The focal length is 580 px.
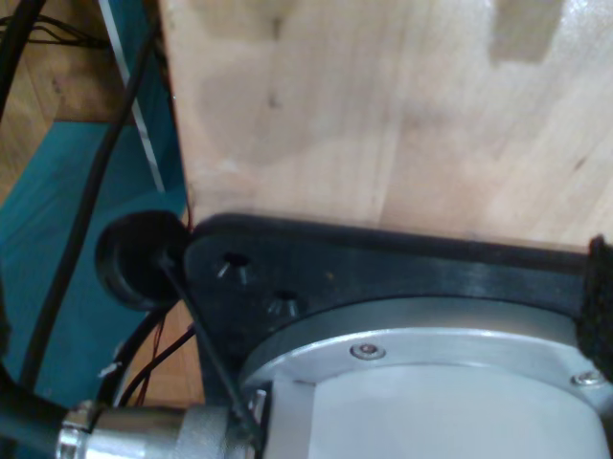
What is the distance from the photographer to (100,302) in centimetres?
81.8

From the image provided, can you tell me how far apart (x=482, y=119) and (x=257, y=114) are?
1.57 inches

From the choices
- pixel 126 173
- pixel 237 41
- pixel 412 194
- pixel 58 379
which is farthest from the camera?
pixel 126 173

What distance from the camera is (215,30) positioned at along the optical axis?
9.5 cm

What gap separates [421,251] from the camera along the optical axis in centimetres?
12.4

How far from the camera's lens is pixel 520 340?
0.126m

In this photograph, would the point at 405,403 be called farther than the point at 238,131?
Yes

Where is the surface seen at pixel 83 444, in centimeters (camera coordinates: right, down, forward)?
(-5.4, 5.2, 14.4)

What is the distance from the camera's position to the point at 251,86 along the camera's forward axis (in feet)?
0.334

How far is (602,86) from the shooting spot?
0.313 feet

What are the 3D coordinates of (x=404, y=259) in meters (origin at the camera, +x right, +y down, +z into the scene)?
(0.021, 0.006, 0.124)

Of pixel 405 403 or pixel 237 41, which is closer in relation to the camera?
pixel 237 41

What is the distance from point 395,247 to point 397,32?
0.155 feet

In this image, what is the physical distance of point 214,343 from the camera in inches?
5.32

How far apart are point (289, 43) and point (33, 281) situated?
84.9 cm

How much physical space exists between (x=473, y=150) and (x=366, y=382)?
0.063 meters

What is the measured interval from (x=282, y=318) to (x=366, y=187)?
45 millimetres

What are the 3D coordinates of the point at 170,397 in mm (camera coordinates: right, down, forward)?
(-343, 420, 1499)

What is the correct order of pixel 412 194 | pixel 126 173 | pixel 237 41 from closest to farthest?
pixel 237 41 < pixel 412 194 < pixel 126 173

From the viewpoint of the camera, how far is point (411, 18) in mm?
90

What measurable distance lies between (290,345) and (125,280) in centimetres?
4.2

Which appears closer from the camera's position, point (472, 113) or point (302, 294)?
point (472, 113)

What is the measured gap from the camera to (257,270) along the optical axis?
13.3 cm
